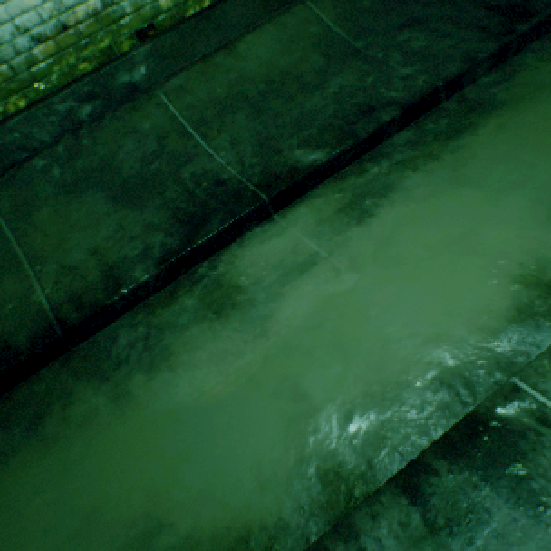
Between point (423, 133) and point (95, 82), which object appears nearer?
point (423, 133)

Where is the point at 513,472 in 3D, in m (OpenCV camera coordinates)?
(0.69, 0.56, 1.66)

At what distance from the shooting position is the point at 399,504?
5.62 ft

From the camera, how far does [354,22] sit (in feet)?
13.1

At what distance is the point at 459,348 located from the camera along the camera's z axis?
2.18 m

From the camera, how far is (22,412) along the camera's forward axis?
108 inches

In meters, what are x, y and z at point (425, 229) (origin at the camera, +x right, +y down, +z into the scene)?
(0.71, -0.22, 2.71)

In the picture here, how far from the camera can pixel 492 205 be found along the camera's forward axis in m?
2.67

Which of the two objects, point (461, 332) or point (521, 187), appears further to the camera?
point (521, 187)

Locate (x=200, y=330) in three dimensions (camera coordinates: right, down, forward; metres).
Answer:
(-0.35, 0.26, 2.73)

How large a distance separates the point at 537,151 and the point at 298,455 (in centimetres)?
191

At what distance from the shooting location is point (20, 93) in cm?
363

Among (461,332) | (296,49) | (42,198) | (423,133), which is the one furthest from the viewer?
(296,49)

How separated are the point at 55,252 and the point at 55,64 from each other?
4.10 ft

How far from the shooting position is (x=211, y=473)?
216cm

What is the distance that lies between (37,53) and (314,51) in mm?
1763

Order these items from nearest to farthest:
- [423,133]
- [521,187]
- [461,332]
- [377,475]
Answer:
[377,475], [461,332], [521,187], [423,133]

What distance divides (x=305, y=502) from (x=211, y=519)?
0.34 metres

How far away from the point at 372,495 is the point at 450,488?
0.23m

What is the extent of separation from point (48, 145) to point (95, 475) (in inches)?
89.2

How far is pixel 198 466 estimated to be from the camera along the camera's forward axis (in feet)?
7.22

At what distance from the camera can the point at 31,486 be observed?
7.90 feet
